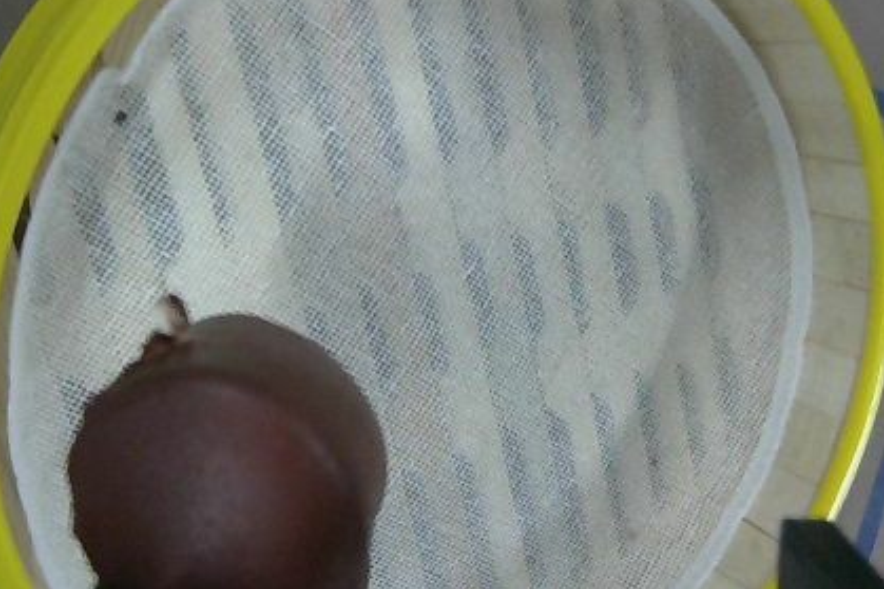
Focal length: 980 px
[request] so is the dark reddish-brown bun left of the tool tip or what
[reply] yes
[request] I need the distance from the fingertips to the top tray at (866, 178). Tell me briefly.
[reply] Distance is 14.7 cm.
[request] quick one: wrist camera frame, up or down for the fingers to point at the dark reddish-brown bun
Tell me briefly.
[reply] Up, as the camera sees it.
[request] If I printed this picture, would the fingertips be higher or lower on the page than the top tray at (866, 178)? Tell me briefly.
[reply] In the picture, the fingertips appear lower than the top tray at (866, 178).
